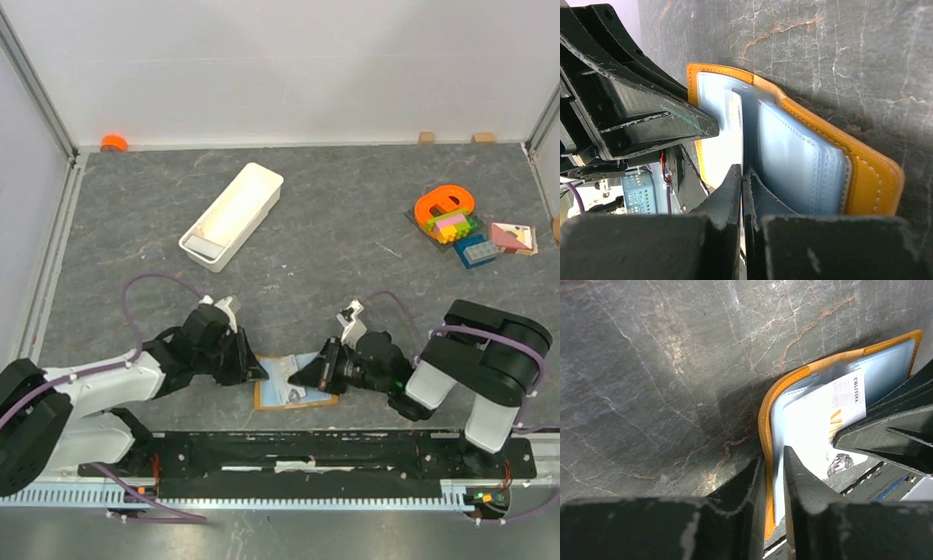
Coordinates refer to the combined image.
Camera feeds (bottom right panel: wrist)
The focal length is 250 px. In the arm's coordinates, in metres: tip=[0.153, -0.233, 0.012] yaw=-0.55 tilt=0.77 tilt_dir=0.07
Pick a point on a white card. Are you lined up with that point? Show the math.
White card: pixel (824, 420)
Where the gripper would land if lowered vertically: (768, 447)
Offset right in the picture ≈ 0.036 m
Offset up in the picture ≈ 0.013 m
Picture right, in the arm's axes = (cos(yaw), sin(yaw)) = (cos(-0.55), sin(-0.55)) = (0.853, -0.523)
Picture up, in the arm's axes = (-sin(yaw), cos(yaw)) = (0.523, 0.853)
Move = offset right × picture right + offset up × picture up = 0.036 × (0.853, -0.523) + 0.013 × (0.523, 0.853) = (0.038, -0.008) m
Target = tip + move = (0.153, -0.233) + (0.038, -0.008) = (0.191, -0.241) m
Distance to move = √(0.038² + (-0.008)²) = 0.039 m
Lined up (within 0.02 m)? 0.039 ≥ 0.02, so no
